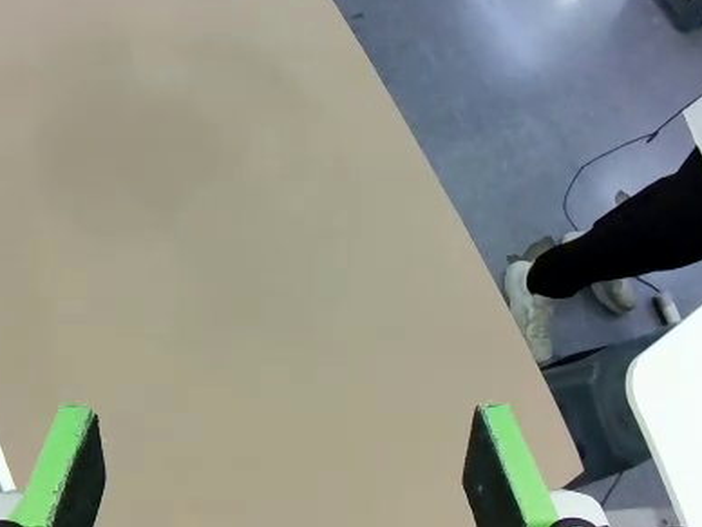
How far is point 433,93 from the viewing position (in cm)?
208.1

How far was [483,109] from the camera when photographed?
212.2cm

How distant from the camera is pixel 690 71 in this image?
8.718 ft

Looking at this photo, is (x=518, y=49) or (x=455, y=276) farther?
(x=518, y=49)

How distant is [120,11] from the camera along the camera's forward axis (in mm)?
786

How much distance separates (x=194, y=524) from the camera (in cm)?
60.2

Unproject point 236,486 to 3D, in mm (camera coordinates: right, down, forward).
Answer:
(-112, 225, 628)

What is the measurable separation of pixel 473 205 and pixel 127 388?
148.6 cm

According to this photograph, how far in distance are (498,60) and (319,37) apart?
5.055 ft

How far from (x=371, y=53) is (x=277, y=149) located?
1409 millimetres

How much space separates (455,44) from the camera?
2.202 metres

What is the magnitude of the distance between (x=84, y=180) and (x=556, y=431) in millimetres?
636

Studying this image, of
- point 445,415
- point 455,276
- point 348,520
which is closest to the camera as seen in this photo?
point 348,520

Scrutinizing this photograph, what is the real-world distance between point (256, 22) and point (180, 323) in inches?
16.96

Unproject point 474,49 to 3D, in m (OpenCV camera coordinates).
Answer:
(0.452, -0.749, 2.221)

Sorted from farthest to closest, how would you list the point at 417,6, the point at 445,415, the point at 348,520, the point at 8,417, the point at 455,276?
the point at 417,6 → the point at 455,276 → the point at 445,415 → the point at 348,520 → the point at 8,417

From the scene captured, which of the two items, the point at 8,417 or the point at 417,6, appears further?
the point at 417,6

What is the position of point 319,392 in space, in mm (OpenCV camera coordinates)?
(-32, 137, 692)

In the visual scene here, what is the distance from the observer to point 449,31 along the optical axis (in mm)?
2220

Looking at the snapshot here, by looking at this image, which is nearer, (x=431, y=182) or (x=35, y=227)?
(x=35, y=227)

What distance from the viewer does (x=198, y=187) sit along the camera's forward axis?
28.80 inches

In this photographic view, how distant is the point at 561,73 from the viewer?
2.325 metres

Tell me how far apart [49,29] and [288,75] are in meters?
0.320
